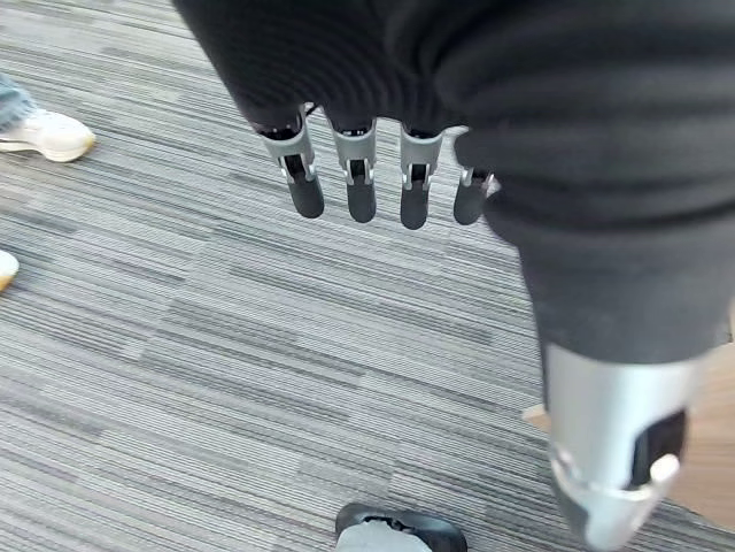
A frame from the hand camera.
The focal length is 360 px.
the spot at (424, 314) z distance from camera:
0.552 m
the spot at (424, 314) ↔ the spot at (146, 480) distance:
0.431 m
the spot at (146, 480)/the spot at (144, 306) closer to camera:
The spot at (146, 480)
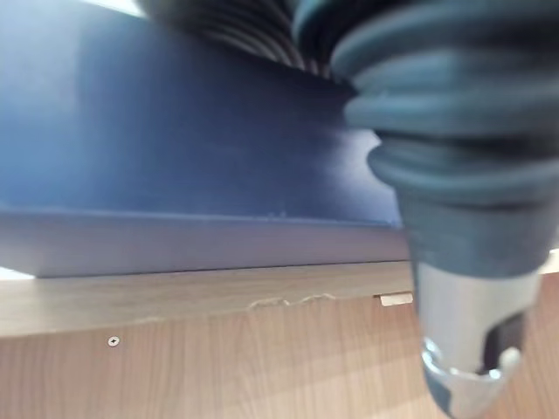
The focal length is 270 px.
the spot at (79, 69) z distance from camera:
0.059 m
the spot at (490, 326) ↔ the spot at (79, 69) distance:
0.113 m
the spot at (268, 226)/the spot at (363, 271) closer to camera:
The spot at (268, 226)
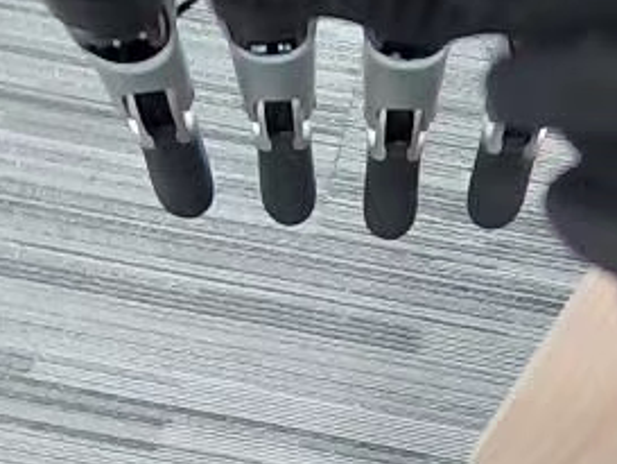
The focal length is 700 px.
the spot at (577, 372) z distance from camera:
0.314 m
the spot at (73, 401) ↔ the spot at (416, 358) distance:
0.259 m
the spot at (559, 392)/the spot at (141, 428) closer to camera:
The spot at (559, 392)
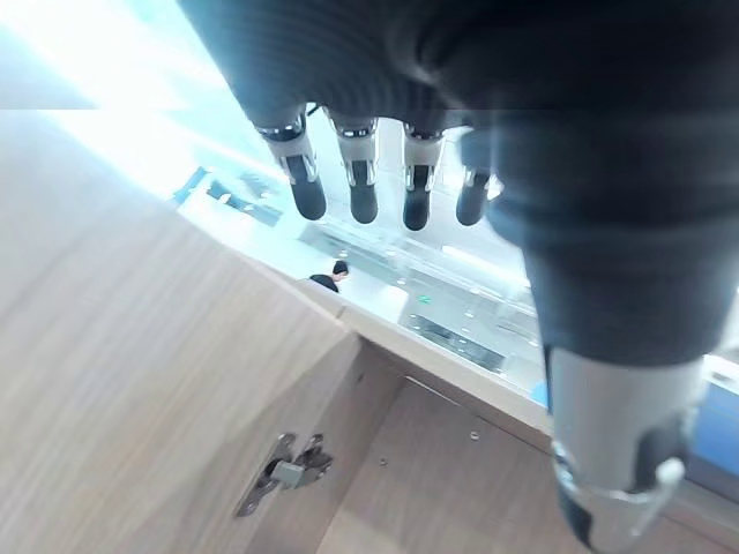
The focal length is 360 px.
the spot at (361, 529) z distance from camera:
0.443 m
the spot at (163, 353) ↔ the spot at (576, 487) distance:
0.142 m
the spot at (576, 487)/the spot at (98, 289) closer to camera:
The spot at (576, 487)
